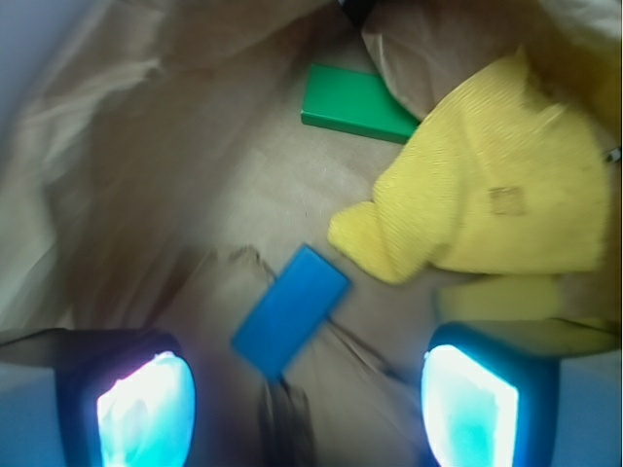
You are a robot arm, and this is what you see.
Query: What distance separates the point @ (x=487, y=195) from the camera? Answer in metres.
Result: 0.159 m
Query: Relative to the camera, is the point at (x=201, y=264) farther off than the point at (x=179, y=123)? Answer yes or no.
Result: Yes
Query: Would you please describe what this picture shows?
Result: A gripper with two brightly lit fingertips is above crumpled brown paper, on which there are a blue block, a green block, a yellow ribbed fabric item and a blurry yellow block-like object.
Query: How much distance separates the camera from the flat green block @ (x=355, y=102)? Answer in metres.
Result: 0.167 m
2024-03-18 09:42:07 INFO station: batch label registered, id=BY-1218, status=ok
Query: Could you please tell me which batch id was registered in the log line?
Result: The registered batch id is BY-1218.
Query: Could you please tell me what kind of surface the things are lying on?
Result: Crumpled brown paper
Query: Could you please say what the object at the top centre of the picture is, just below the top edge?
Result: A flat green block
